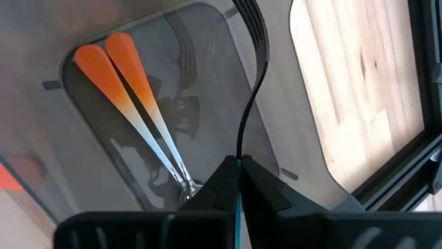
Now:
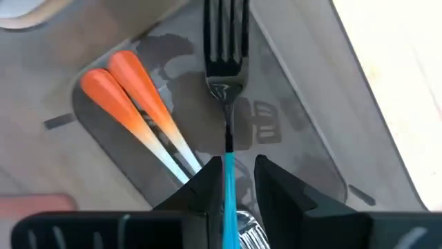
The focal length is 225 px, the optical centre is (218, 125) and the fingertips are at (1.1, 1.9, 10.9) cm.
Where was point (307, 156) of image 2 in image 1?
[251, 136]
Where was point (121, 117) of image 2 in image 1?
[110, 92]
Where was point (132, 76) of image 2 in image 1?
[129, 59]
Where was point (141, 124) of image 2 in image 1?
[129, 99]
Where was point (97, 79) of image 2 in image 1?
[94, 56]
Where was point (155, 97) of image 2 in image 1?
[144, 79]
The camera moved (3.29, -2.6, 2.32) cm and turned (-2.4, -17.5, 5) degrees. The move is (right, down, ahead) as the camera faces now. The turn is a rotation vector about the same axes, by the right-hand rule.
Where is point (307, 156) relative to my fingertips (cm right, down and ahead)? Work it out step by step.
In image 1: (251, 136)
Lens distortion: small
Corrected for the turn = (251, 136) rotated by (2.4, 17.5, -5) degrees = (327, 121)
Shift in y = 121 - 156 = -35 px
Pixels from centre = 121 - 125 = -4 px
Depth = (focal length * move down - pixels from centre * move ahead) / shift = (225 * (-2.6) - (-4) * 2.32) / (-35) = (-585 - (-9.28)) / (-35) = -575.72 / (-35) = 16.4 cm
Right of the camera = (x - centre x) * depth / focal length = (307 - 218) * 16.4 / 225 = 6.5 cm
Down from the camera = (y - centre y) * depth / focal length = (156 - 125) * 16.4 / 225 = 2.3 cm
From the fingertips = (right, down, depth) - fingertips = (6.5, 2.3, 16.4) - (1.1, 1.9, 10.9) = (5.4, 0.4, 5.5) cm
Would the fingertips close on that exact spot? no
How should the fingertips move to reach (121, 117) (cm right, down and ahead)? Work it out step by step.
In image 1: (110, 92)
Lens distortion: small
Corrected for the turn = (110, 92) rotated by (2.4, 17.5, -5) degrees = (183, 92)
Shift in x = 183 - 121 = 62 px
Pixels from centre = 183 - 218 = -35 px
Depth = (focal length * move right - pixels from centre * move ahead) / shift = (225 * 3.29 - (-35) * 2.32) / 62 = (740.25 - (-81.2)) / 62 = 821.45 / 62 = 13.2 cm
Right of the camera = (x - centre x) * depth / focal length = (121 - 218) * 13.2 / 225 = -5.7 cm
Down from the camera = (y - centre y) * depth / focal length = (117 - 125) * 13.2 / 225 = -0.5 cm
From the fingertips = (right, down, depth) - fingertips = (-5.7, -0.5, 13.2) - (1.1, 1.9, 10.9) = (-6.8, -2.4, 2.3) cm
Would the fingertips close on that exact spot? no
